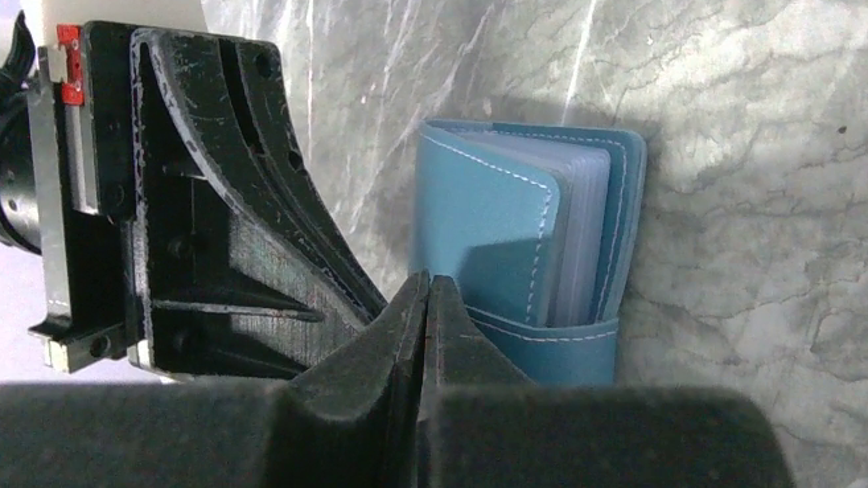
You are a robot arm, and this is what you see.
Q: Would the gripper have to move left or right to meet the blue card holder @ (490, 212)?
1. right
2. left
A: 1
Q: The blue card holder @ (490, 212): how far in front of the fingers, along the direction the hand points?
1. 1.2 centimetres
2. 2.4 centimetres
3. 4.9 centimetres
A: 1
